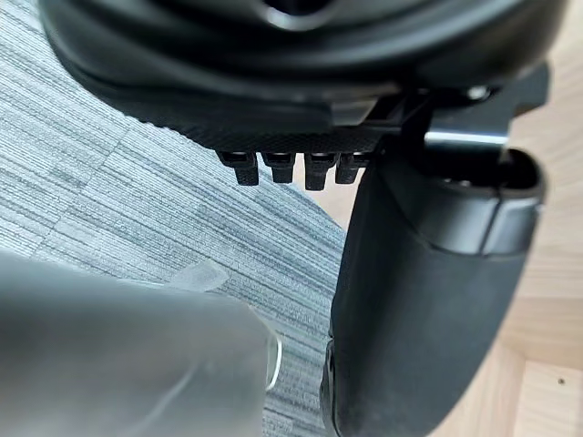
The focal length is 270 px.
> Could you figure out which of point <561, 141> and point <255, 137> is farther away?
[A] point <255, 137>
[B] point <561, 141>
[B] point <561, 141>
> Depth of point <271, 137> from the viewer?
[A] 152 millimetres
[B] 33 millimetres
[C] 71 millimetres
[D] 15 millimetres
[C] 71 millimetres
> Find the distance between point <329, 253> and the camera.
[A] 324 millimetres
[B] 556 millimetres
[B] 556 millimetres
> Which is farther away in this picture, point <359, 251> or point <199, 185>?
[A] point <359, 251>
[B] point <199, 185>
[B] point <199, 185>
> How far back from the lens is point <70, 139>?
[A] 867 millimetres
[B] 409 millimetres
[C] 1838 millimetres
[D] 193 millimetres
[B] 409 millimetres
